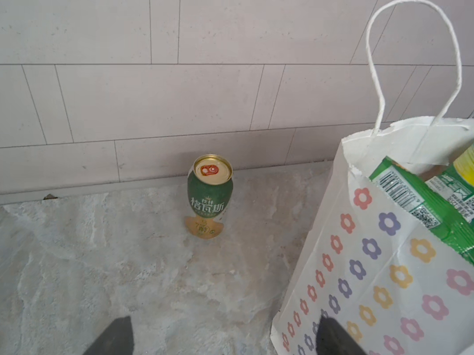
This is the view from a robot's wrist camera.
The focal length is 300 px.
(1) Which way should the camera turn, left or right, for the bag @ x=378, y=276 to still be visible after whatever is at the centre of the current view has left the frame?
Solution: Right
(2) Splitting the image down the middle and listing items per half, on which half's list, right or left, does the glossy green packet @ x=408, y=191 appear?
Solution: Right
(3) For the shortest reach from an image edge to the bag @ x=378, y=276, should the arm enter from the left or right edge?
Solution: Right
